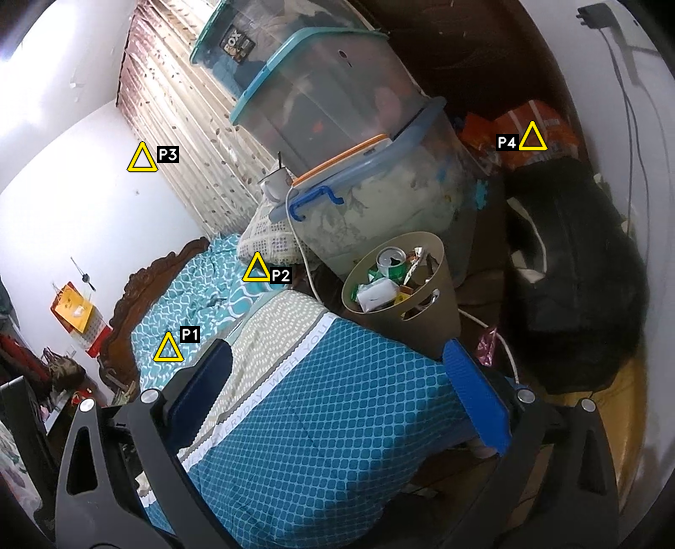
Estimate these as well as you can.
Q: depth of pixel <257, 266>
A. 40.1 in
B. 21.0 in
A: A. 40.1 in
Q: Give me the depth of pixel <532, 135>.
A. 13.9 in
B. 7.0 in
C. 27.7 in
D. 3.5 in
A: C. 27.7 in
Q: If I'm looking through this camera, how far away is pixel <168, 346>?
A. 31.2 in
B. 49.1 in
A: B. 49.1 in
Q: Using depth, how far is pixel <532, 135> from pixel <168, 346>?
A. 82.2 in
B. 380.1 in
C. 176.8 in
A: A. 82.2 in
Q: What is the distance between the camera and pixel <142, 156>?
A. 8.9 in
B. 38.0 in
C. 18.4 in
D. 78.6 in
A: D. 78.6 in
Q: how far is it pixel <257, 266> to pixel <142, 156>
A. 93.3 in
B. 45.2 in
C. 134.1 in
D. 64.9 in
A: A. 93.3 in
